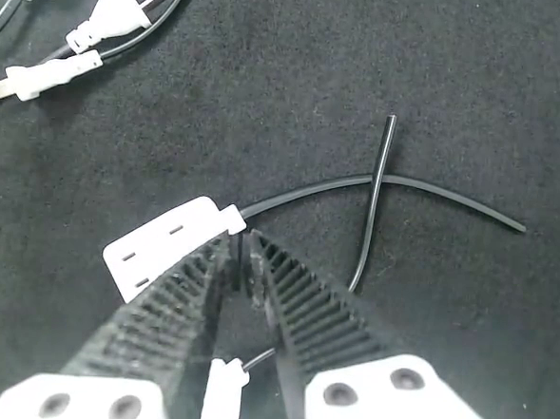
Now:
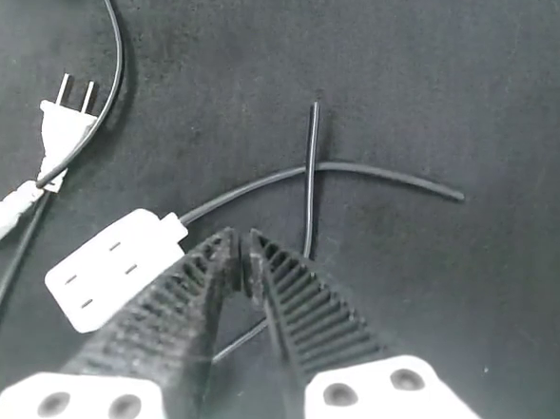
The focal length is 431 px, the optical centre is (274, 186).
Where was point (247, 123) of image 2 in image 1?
[316, 125]
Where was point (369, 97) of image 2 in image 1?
[442, 114]
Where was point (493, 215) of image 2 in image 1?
[554, 248]
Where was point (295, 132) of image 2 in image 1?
[363, 140]
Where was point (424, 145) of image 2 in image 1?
[493, 170]
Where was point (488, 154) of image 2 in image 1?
[556, 187]
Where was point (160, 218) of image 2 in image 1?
[220, 208]
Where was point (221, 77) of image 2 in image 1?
[295, 76]
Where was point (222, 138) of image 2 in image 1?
[290, 137]
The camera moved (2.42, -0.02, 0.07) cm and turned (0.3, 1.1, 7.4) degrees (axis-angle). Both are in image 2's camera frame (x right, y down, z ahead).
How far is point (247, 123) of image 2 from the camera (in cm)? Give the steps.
Match in image 1: (316, 125)
Lens distortion: small
Without the rotation = (316, 125) rotated by (-0.3, -1.1, -7.4) degrees = (300, 123)
Disparity in x = 300 - 247 = 53 px
Pixels from centre = 300 - 274 = 26 px
Depth = (focal length · move right - pixels from centre · move ahead) / disparity = (431 · 2.42 - 26 · 0.07) / 53 = (1043.02 - 1.82) / 53 = 1041.2 / 53 = 19.6 cm
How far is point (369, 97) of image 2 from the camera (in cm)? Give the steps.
Match in image 1: (442, 114)
Lens distortion: small
Without the rotation = (442, 114) rotated by (-0.3, -1.1, -7.4) degrees = (422, 96)
Disparity in x = 422 - 369 = 53 px
Pixels from centre = 422 - 274 = 148 px
Depth = (focal length · move right - pixels from centre · move ahead) / disparity = (431 · 2.42 - 148 · 0.07) / 53 = (1043.02 - 10.36) / 53 = 1032.66 / 53 = 19.5 cm
